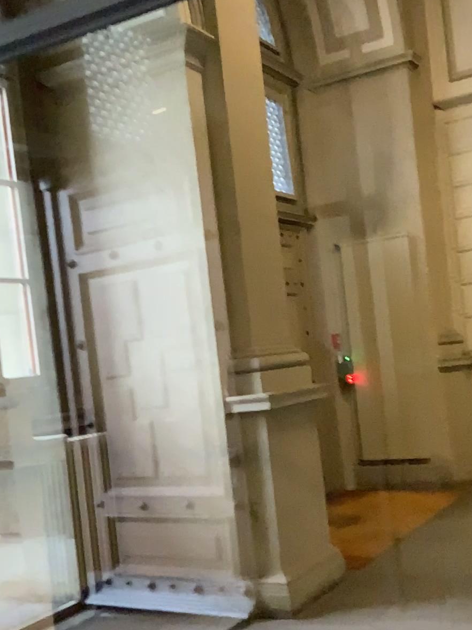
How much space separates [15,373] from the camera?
3361 mm

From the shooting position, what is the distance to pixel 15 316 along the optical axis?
11.4 ft

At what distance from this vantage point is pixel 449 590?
16.0ft

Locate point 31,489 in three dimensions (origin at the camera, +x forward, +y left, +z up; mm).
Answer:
(3309, 796, -680)

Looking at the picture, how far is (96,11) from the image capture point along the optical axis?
6.10 ft

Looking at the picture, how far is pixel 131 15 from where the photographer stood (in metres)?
1.81

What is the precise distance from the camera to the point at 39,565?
334 cm

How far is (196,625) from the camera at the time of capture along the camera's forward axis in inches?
188

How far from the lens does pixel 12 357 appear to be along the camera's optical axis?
11.1 ft

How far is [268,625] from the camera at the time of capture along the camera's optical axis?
4.70m
